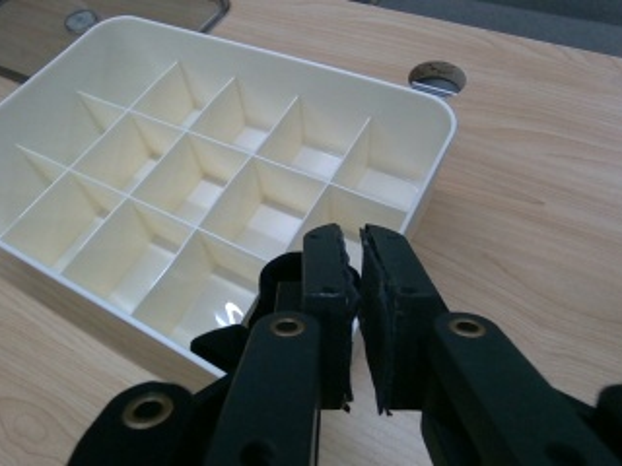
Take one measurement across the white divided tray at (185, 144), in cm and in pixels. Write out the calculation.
True size ≈ 20.8 cm
Edge pixels: (103, 306), (254, 50)
Size in the image = √((254 − 103)² + (306 − 50)²) = 297 px
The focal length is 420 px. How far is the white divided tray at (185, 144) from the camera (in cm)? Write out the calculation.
Distance = focal length × true size ÷ size in the image = 420 × 20.8 ÷ 297 = 29.4 cm
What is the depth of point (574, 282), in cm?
26.5
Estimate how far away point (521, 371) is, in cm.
5.9
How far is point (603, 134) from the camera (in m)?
0.323
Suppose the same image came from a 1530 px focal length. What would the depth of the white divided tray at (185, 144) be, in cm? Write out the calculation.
Distance = focal length × true size ÷ size in the image = 1530 × 20.8 ÷ 297 = 107.2 cm
